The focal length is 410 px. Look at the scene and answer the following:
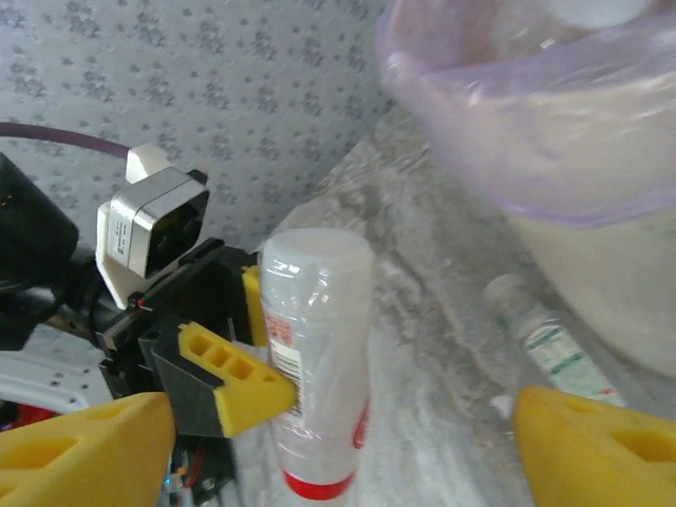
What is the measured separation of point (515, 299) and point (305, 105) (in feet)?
1.796

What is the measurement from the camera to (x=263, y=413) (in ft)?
0.648

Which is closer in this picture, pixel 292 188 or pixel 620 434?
pixel 620 434

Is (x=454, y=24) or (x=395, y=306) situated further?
(x=395, y=306)

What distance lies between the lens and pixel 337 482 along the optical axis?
222 millimetres

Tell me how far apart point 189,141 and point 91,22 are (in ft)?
0.678

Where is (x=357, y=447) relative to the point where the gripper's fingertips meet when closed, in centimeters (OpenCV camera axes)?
(0.9, 6.9, 12.8)

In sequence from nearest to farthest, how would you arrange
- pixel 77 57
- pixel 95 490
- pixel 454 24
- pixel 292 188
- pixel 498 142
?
pixel 95 490, pixel 498 142, pixel 454 24, pixel 77 57, pixel 292 188

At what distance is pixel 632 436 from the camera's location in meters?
0.070

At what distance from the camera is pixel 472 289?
0.456 metres

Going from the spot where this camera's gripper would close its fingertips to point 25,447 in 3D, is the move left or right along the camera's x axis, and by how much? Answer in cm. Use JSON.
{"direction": "left", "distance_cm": 5.5}

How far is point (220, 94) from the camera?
27.14 inches

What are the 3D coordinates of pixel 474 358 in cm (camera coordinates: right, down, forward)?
(13.5, 10.5, 41.2)

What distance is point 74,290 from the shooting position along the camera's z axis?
0.245 m

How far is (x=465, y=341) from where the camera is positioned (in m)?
0.427

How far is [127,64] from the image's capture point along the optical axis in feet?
2.021

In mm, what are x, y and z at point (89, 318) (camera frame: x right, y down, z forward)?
(-145, 37, 237)

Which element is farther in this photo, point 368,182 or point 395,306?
point 368,182

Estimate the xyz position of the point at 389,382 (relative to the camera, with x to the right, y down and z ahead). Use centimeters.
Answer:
(5.5, 14.2, 45.5)

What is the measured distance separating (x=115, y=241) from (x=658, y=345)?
0.342 m

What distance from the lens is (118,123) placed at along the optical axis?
2.124ft

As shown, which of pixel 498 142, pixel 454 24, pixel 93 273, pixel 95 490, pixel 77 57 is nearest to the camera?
pixel 95 490

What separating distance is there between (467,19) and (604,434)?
0.660ft

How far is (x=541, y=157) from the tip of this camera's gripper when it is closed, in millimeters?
97

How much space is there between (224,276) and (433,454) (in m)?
0.270

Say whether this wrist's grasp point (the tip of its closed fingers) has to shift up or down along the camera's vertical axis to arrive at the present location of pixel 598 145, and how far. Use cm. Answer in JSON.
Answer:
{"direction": "up", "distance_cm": 6.5}

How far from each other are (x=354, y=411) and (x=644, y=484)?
0.540ft
